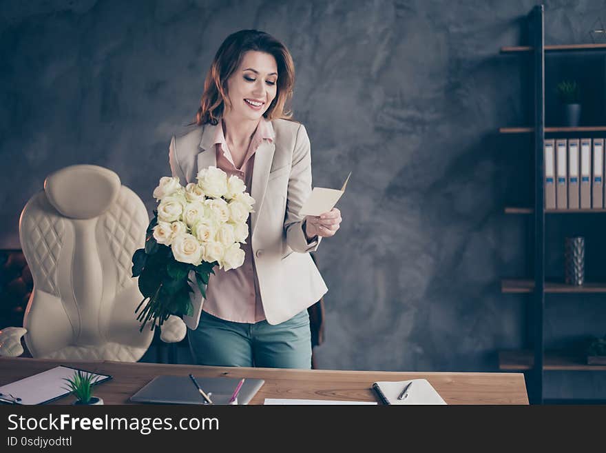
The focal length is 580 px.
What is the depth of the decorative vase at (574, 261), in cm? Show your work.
Edge pixels: (574, 236), (574, 286)
True size parallel to the image plane ≈ 25.8 cm
Size in pixels = 286 - 236 = 50 px
Depth = focal length * true size / size in pixels = 580 * 25.8 / 50 = 299.3 cm
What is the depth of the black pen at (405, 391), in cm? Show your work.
Edge pixels: (413, 381), (400, 400)
True size parallel to the image plane ≈ 5.4 cm
Size in pixels = sqrt((413 - 400)^2 + (400 - 381)^2) = 23 px
Depth = focal length * true size / size in pixels = 580 * 5.4 / 23 = 136.2 cm
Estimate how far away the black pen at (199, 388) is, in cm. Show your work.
Edge pixels: (191, 374), (210, 404)
True size parallel to the image plane ≈ 8.2 cm
Size in pixels = sqrt((210 - 191)^2 + (404 - 374)^2) = 36 px
Depth = focal length * true size / size in pixels = 580 * 8.2 / 36 = 132.1 cm
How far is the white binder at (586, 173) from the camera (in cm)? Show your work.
Edge pixels: (585, 138), (585, 209)
True size parallel to the image plane ≈ 35.9 cm
Size in pixels = 209 - 138 = 71 px
Depth = focal length * true size / size in pixels = 580 * 35.9 / 71 = 293.3 cm
